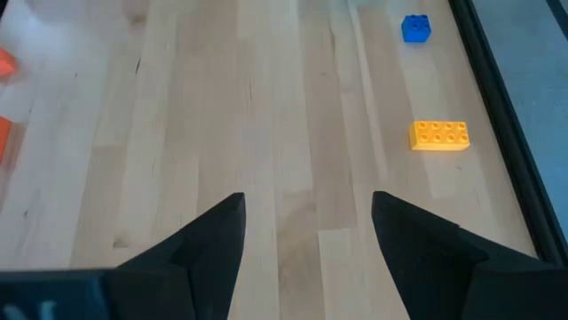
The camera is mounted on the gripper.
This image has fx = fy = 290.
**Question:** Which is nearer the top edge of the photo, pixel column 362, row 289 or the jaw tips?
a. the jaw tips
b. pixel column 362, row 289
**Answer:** a. the jaw tips

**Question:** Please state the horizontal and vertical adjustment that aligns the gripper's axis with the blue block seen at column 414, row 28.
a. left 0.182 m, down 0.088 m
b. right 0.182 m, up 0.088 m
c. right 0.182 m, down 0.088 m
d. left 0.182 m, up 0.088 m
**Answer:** b. right 0.182 m, up 0.088 m

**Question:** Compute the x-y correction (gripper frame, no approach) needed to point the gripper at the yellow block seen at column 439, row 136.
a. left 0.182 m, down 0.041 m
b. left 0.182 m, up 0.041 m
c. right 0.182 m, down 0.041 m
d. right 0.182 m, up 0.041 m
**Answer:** c. right 0.182 m, down 0.041 m

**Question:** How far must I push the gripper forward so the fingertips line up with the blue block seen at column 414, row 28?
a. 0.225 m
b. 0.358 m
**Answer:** b. 0.358 m

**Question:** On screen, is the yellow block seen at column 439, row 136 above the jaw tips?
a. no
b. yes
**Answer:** b. yes

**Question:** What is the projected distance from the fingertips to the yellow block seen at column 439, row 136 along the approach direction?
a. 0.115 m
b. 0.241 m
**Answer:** b. 0.241 m

